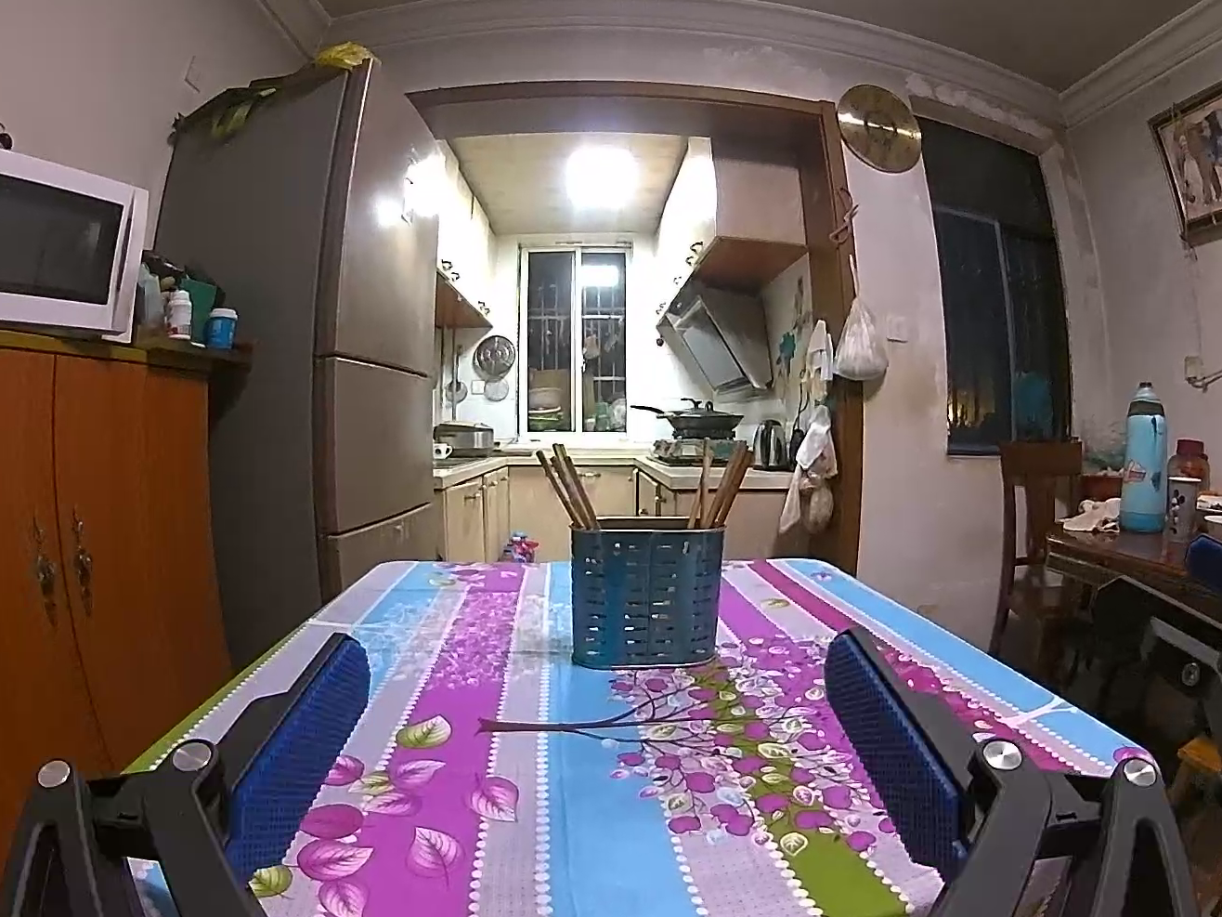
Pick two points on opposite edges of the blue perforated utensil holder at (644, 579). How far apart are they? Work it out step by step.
Real size ≈ 14.2 cm
Edge pixels: (572, 593), (719, 593)
Size in the image = 719 − 572 = 147 px
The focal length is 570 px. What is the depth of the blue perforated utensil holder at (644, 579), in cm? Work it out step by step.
Depth = focal length × real size ÷ size in the image = 570 × 14.2 ÷ 147 = 55.1 cm
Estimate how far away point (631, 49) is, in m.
1.592
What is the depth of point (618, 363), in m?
3.981
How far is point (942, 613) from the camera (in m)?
1.728
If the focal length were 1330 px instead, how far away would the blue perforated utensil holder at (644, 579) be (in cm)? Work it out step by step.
Depth = focal length × real size ÷ size in the image = 1330 × 14.2 ÷ 147 = 128.5 cm
